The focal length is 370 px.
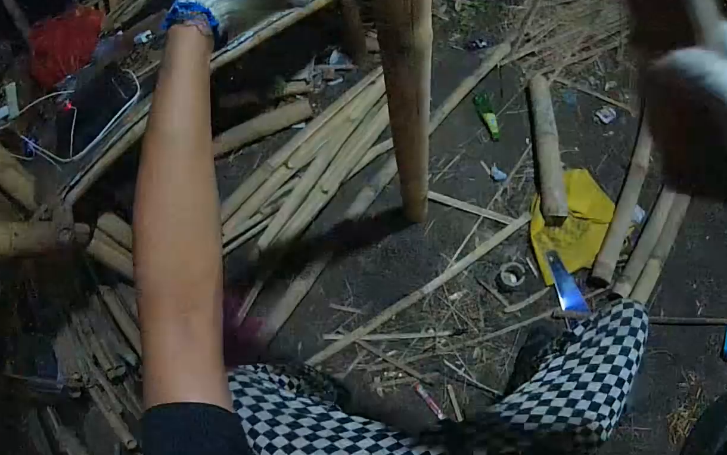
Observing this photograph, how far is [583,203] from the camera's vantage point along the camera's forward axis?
3.564 ft

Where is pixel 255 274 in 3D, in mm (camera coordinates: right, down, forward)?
(-347, 150, 1134)

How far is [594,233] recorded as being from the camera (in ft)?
3.394

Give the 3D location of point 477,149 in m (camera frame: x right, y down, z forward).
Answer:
(0.394, -0.272, 1.210)

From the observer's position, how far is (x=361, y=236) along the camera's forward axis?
1.145 meters

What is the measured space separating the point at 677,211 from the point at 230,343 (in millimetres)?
1606

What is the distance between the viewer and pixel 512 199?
44.67 inches

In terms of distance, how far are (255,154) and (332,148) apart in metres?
0.335

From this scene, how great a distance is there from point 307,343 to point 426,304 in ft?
1.260

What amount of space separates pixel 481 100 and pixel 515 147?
22.7 cm

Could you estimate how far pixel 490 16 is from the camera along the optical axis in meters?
1.450

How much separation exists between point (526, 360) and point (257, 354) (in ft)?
2.692

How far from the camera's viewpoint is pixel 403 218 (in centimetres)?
114.2

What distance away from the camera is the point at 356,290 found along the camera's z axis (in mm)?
1103

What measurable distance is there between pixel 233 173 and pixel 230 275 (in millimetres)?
433

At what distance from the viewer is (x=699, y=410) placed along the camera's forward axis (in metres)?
0.709

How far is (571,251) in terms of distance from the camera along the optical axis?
1035 millimetres

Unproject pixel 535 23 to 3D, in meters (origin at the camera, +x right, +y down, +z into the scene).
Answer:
(0.777, -0.953, 1.375)
